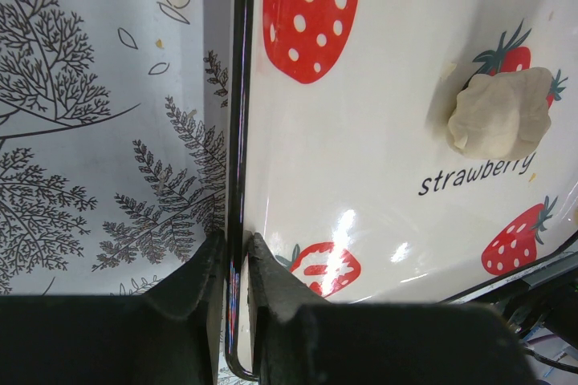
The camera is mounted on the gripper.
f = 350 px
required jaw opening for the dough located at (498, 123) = 0.05 meters.
